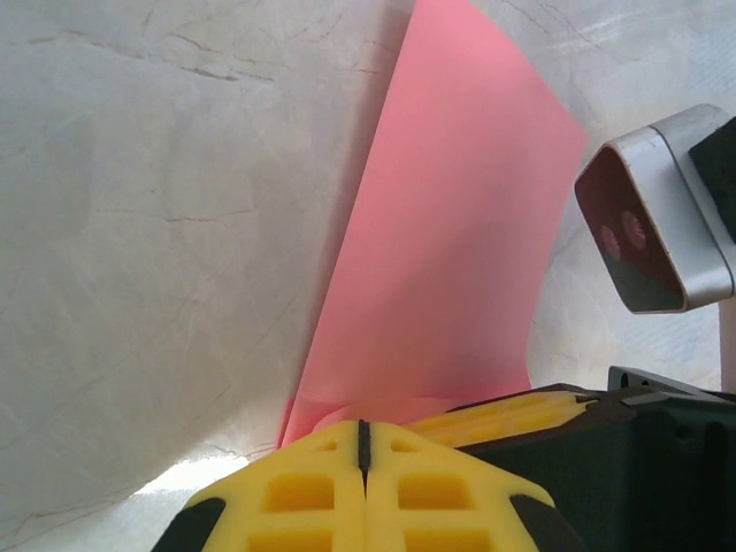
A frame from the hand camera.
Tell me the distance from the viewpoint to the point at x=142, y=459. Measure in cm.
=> Around 8.8 centimeters
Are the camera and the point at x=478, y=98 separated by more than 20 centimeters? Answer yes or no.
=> No
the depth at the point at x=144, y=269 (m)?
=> Around 0.082 meters
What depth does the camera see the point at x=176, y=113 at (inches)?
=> Around 3.2 inches
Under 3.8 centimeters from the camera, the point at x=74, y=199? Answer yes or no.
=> No
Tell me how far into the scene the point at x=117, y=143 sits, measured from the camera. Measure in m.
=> Around 0.076 meters
